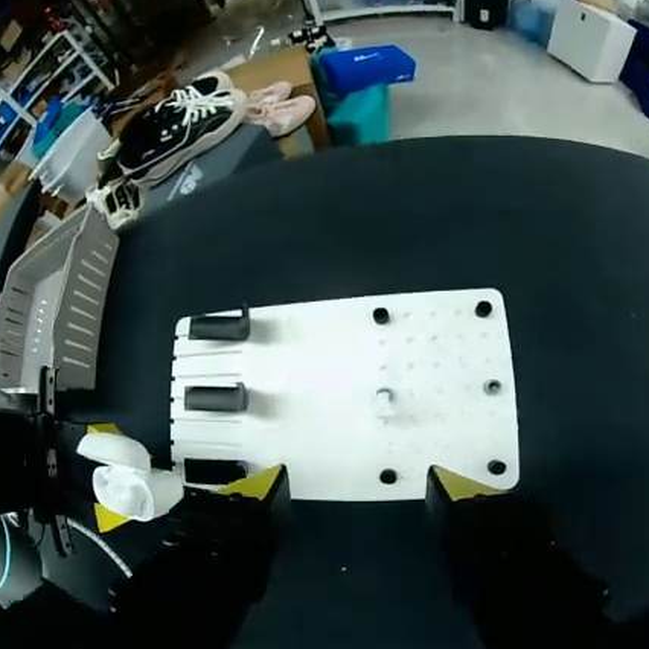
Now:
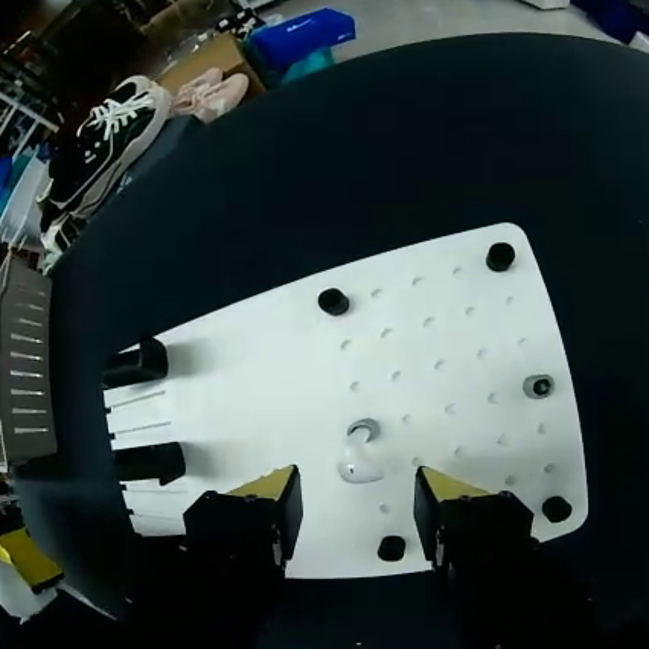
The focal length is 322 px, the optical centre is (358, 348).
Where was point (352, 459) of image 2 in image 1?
[375, 409]
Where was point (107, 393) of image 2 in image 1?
[179, 344]
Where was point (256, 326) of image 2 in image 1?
[326, 320]
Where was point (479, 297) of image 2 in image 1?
[466, 330]
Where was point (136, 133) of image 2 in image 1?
[211, 128]
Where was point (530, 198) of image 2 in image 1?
[513, 275]
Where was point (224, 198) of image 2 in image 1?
[309, 225]
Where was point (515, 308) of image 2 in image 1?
[486, 340]
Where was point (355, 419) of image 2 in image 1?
[381, 387]
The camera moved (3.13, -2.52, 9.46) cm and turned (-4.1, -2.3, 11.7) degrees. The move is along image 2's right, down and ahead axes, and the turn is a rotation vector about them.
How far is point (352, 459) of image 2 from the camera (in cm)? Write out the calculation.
Same point in image 1: (375, 409)
Lens distortion: small
Corrected for the turn = (375, 409) rotated by (4.1, 2.3, -11.7) degrees = (397, 380)
Shift in y = 380 - 459 = -79 px
Pixels from centre = 380 - 348 = 32 px
Depth = (focal length * move down - pixels from centre * move ahead) / shift = (322 * (-2.52) - 32 * 9.46) / (-79) = (-811.44 - 302.72) / (-79) = -1114.16 / (-79) = 14.1 cm
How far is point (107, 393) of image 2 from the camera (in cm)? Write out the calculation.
Same point in image 1: (179, 344)
Lens distortion: too large to triangulate
Depth by eye ~ 19.2 cm
